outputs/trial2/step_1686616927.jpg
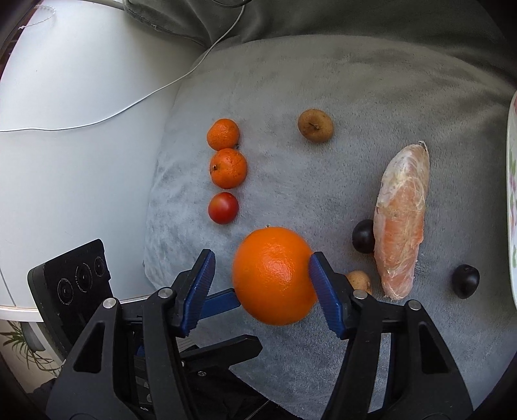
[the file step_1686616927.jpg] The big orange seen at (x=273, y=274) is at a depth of 11.7 centimetres.
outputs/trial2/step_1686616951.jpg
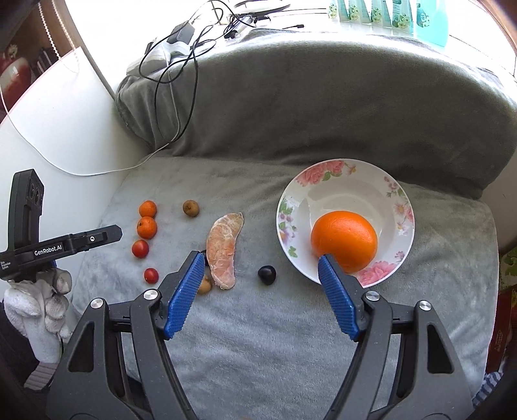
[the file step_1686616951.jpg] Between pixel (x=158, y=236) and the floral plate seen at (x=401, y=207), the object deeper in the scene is pixel (x=158, y=236).
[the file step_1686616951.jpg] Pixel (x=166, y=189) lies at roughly 37.7 centimetres from the camera.
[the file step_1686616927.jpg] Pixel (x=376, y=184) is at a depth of 12.8 centimetres.
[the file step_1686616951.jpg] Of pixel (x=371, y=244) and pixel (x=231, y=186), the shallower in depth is pixel (x=371, y=244).
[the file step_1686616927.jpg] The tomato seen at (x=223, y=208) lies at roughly 19.6 centimetres from the camera.
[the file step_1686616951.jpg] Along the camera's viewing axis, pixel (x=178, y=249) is 29.5 centimetres out.
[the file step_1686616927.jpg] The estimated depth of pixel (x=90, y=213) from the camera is 27.1 centimetres.
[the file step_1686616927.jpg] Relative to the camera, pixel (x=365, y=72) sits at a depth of 12.6 centimetres.
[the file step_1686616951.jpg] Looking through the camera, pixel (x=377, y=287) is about 19.2 centimetres away.
